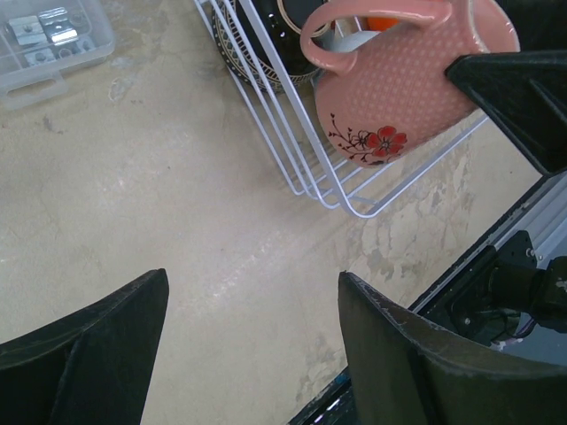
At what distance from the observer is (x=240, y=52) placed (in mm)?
308

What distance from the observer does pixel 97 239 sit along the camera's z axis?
310mm

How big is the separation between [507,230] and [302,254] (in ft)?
1.193

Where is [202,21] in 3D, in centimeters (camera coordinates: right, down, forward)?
(-7.4, -17.5, 34.7)

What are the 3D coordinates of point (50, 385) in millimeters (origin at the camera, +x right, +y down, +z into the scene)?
(-42, 31, 67)

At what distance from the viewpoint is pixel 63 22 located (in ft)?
0.902

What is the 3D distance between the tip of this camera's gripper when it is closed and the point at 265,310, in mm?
255

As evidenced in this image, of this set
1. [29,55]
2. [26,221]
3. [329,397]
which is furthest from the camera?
[329,397]

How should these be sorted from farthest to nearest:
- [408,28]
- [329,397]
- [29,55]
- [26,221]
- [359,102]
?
[329,397] → [26,221] → [29,55] → [359,102] → [408,28]

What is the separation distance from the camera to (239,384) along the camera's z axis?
380 mm

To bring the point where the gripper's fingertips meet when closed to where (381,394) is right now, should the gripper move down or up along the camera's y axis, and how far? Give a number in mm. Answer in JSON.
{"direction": "down", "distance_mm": 18}

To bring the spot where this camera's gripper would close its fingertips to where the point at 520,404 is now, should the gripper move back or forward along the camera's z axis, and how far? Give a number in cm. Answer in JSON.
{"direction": "back", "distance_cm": 10.1}

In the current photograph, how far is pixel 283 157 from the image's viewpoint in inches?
15.50

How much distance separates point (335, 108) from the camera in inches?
9.90

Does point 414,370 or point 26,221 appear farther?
point 26,221

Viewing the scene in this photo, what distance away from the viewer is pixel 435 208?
0.510 m

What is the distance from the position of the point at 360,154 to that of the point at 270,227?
0.499 feet

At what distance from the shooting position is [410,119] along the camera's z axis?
0.229 metres

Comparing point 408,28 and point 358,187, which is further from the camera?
point 358,187

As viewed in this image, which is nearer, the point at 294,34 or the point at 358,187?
the point at 294,34

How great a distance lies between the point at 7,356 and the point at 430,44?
0.717 ft

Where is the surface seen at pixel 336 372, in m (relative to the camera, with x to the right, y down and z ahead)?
(0.060, 0.184, 0.439)

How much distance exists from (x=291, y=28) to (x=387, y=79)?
11.0cm

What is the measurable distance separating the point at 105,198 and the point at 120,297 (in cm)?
23.1

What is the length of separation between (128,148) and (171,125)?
43 millimetres

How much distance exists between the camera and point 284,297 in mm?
402

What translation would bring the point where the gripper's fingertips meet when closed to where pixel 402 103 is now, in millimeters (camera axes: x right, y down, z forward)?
(81, -89, 77)
